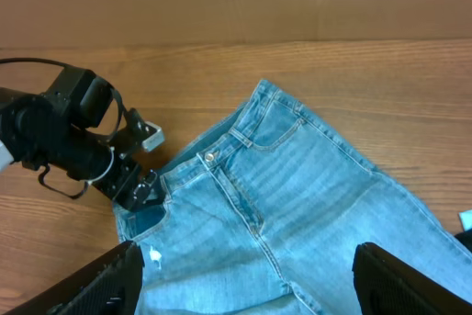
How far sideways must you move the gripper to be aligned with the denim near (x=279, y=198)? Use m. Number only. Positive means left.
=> -0.050
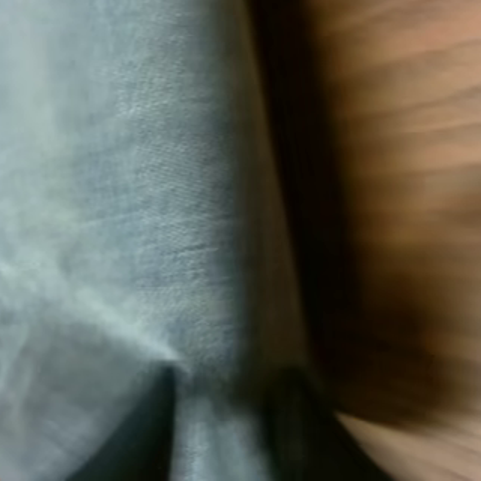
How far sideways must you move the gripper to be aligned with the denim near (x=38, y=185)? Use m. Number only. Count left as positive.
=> 0.084
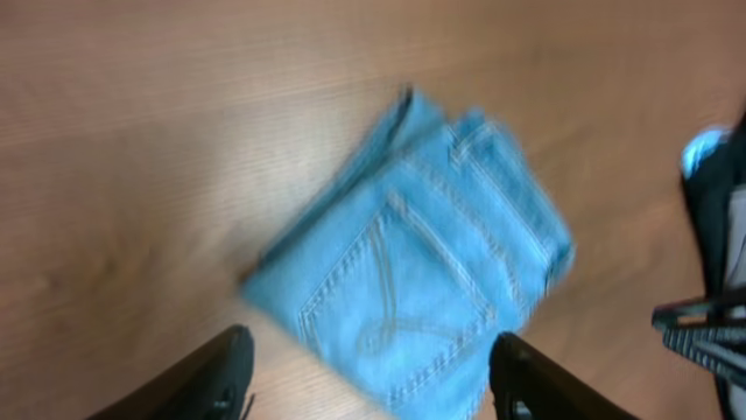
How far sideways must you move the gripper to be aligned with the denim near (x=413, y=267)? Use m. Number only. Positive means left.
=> -0.031
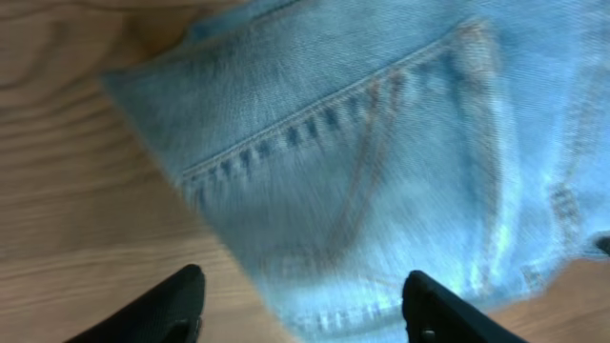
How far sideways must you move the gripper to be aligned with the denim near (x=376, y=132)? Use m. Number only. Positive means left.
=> -0.042
